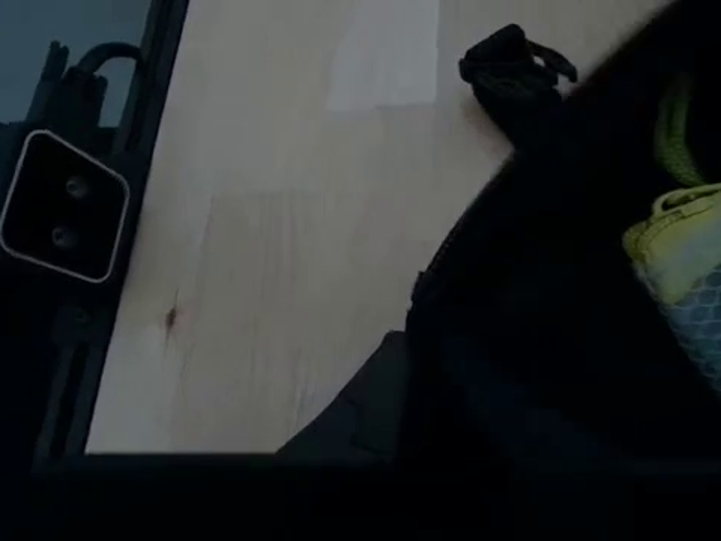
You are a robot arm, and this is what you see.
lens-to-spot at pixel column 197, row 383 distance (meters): 0.163
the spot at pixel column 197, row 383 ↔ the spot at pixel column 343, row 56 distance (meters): 0.137
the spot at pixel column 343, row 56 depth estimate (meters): 0.196
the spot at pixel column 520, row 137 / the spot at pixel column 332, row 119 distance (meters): 0.071
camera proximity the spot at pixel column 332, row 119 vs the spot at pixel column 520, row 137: spot at pixel column 520, row 137
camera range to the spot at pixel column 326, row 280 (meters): 0.167
